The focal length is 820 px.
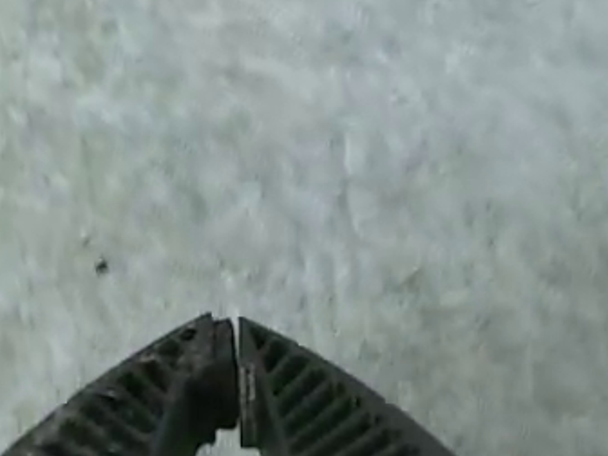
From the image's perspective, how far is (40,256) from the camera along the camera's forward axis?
204mm

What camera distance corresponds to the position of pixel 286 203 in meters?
0.216

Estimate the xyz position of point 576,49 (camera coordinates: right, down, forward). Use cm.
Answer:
(8.0, -5.3, 24.3)

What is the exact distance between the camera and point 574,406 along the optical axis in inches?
8.16

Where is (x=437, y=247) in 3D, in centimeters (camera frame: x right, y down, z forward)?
(3.5, 0.5, 21.7)

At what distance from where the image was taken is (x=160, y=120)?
0.220 metres

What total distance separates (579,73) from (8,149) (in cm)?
16.2

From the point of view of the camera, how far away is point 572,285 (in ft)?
0.714

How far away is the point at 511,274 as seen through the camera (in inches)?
8.54

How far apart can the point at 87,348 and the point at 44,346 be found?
10 mm

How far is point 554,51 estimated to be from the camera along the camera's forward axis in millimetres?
242

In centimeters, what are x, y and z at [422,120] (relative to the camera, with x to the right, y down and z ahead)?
(3.3, -3.0, 22.9)

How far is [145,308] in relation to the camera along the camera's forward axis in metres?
0.202

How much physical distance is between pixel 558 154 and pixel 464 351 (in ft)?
0.209

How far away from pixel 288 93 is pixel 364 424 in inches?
5.46

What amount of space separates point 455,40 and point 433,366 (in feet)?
0.314

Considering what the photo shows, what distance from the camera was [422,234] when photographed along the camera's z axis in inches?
8.56

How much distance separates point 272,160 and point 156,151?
0.031 metres
